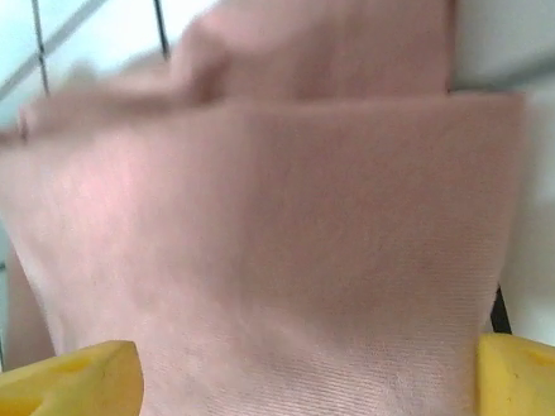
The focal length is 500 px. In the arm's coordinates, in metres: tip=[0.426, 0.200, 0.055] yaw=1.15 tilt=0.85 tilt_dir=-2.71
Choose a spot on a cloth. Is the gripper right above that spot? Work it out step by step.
Cloth: pixel (274, 206)
Spot straight below the gripper: (390, 331)
Error right in the image: about -0.033 m
Error up in the image: about 0.030 m
Image right, in the arm's axes = (cos(yaw), sin(yaw)) = (cos(1.15), sin(1.15)) = (0.408, 0.913)
Image up, in the arm's axes = (-sin(yaw), cos(yaw)) = (-0.913, 0.408)
Move = error right * image right + error up * image up = -0.033 * (0.408, 0.913) + 0.030 * (-0.913, 0.408) = (-0.041, -0.018) m
Target = tip + move = (0.426, 0.200) + (-0.041, -0.018) = (0.385, 0.182) m
Length of the move = sqrt((-0.041)^2 + (-0.018)^2) = 0.045 m
Lined up (within 0.02 m)? 0.045 >= 0.02, so no
